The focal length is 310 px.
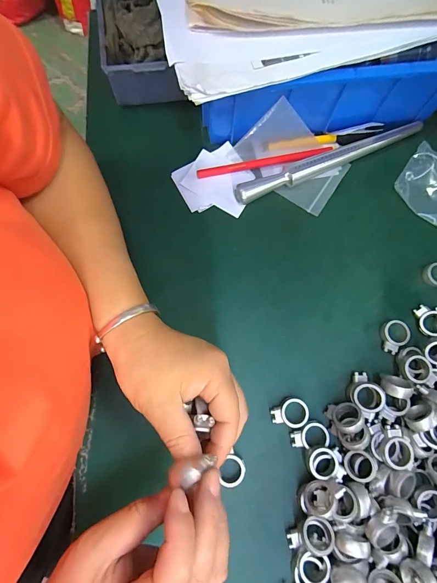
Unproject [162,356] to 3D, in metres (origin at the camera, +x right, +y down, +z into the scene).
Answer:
(-0.036, 0.042, 0.203)

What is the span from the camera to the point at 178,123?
14.69 inches

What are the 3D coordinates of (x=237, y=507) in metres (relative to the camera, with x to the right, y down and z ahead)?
(0.017, 0.192, 0.276)

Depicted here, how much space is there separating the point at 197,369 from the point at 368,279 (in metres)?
0.223

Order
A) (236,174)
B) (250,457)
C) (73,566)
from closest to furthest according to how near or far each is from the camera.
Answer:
(73,566) < (250,457) < (236,174)

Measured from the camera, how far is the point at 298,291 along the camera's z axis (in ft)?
1.050

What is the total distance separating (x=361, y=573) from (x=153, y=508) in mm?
182

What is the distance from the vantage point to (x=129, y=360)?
0.202m

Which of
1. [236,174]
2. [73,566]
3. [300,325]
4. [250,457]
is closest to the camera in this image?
[73,566]

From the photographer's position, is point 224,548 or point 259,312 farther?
point 259,312

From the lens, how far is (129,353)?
202 millimetres

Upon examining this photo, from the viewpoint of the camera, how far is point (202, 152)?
0.352 m

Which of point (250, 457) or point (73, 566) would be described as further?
point (250, 457)

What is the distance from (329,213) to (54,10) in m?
1.968

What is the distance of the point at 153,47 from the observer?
1.090 feet

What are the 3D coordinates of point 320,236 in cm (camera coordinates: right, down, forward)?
(11.1, -6.0, 33.6)

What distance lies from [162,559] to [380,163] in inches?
16.24

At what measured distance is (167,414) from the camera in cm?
19.9

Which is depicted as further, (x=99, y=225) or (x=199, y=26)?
(x=199, y=26)

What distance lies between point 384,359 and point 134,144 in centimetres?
36.8

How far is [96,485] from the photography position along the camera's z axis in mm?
275

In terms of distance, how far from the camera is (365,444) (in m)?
0.269

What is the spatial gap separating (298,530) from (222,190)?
333 mm
